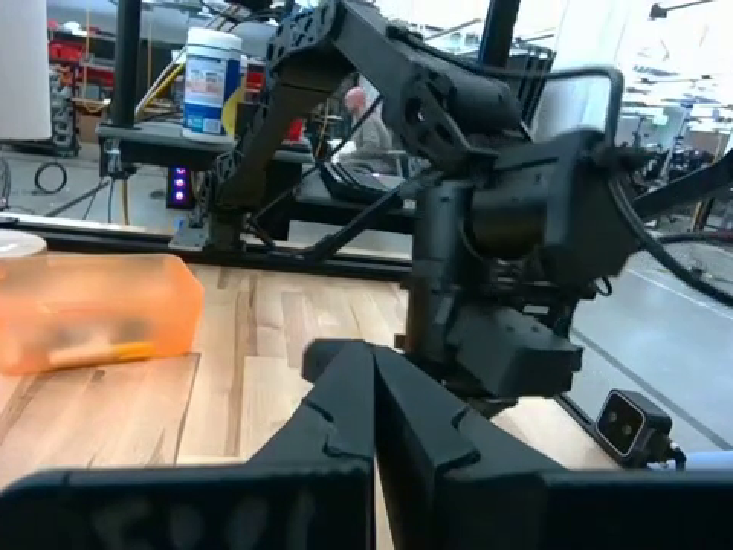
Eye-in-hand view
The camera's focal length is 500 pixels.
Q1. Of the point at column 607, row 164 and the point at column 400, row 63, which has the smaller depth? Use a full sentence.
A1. Between the point at column 607, row 164 and the point at column 400, row 63, the lens is nearest to the point at column 607, row 164.

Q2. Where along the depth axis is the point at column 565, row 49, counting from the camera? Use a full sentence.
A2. The estimated depth of the point at column 565, row 49 from the camera is 361.1cm.

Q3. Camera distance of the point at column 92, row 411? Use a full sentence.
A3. From the lens, the point at column 92, row 411 is about 35.7cm away.

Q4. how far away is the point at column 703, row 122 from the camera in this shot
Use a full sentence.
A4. In camera coordinates, the point at column 703, row 122 has a depth of 424.0cm.

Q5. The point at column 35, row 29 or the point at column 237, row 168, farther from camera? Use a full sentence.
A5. Between the point at column 237, row 168 and the point at column 35, row 29, the one that lies farther from the camera is the point at column 237, row 168.

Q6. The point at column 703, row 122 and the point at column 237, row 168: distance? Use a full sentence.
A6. distance from the point at column 703, row 122 to the point at column 237, row 168 is roughly 473.3cm

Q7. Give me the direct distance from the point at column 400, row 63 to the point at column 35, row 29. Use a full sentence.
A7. The distance from the point at column 400, row 63 to the point at column 35, row 29 is 41.6cm.

